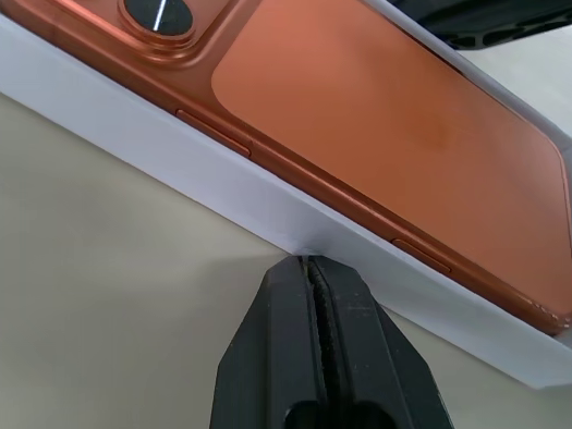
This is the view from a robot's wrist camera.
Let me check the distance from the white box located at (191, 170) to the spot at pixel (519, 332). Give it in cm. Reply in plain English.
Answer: The direct distance between the white box located at (191, 170) and the spot at pixel (519, 332) works out to 8.3 cm.
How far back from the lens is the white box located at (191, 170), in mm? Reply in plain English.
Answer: The white box located at (191, 170) sits 89 mm from the camera.
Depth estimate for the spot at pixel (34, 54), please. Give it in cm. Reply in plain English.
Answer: The range from the camera to the spot at pixel (34, 54) is 7.7 cm.
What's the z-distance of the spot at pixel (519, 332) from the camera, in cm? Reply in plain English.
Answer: Looking through the camera, the spot at pixel (519, 332) is about 9.9 cm away.
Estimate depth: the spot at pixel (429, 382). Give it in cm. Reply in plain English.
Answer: The z-distance from the camera to the spot at pixel (429, 382) is 6.2 cm.
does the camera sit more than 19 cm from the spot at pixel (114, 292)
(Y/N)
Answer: N
